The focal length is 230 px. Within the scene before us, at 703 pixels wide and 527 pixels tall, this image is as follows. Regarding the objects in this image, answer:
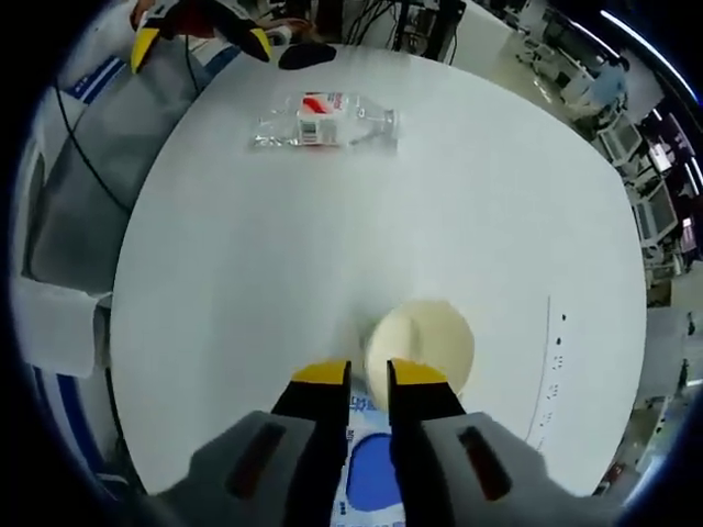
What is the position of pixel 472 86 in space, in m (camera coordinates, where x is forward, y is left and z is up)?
(0.321, -0.211, 0.329)

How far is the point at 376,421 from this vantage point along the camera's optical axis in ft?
0.528

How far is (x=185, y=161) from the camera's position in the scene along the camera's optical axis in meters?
0.220

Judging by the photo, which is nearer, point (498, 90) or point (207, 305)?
point (207, 305)

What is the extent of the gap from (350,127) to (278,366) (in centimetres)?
23.8

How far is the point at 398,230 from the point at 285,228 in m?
0.109

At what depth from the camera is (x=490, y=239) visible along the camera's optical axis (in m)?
0.231

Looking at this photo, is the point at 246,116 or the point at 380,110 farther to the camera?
the point at 246,116

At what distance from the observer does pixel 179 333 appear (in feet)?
0.560

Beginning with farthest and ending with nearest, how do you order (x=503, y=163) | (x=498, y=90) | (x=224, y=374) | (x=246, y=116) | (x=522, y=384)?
(x=498, y=90), (x=503, y=163), (x=246, y=116), (x=522, y=384), (x=224, y=374)

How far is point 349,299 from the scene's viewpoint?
7.88 inches

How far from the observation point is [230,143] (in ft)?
0.761

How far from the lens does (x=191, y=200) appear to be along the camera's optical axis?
0.682ft

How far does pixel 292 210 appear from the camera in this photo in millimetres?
216

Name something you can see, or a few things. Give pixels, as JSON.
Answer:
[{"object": "paper cup", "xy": [420, 348]}, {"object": "blue wipes pack", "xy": [370, 485]}]

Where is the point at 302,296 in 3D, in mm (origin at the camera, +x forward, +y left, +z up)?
(196, 54, -36)

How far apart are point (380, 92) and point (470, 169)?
173 millimetres

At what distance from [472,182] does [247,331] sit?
0.292m
